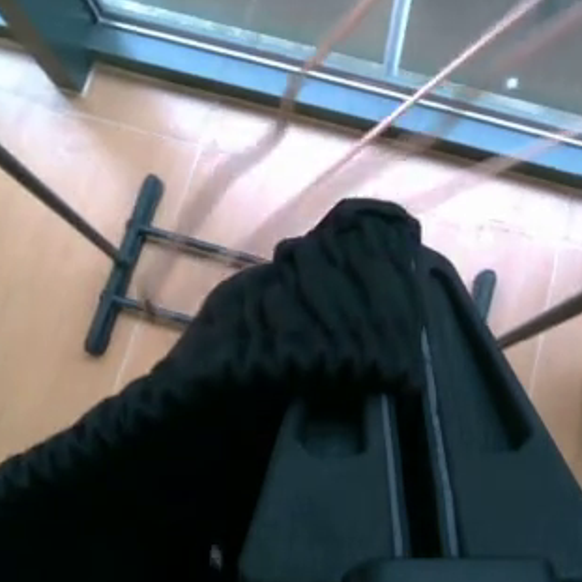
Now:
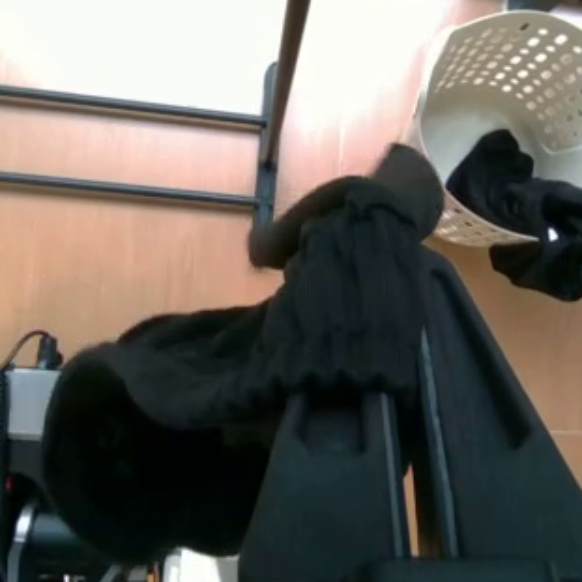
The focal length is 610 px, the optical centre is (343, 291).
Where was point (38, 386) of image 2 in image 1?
hidden
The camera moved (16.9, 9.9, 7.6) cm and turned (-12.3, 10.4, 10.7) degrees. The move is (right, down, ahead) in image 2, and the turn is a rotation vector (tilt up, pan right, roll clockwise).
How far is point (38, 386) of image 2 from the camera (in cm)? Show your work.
In image 1: hidden, so can't triangulate
Estimated depth ≈ 87.6 cm
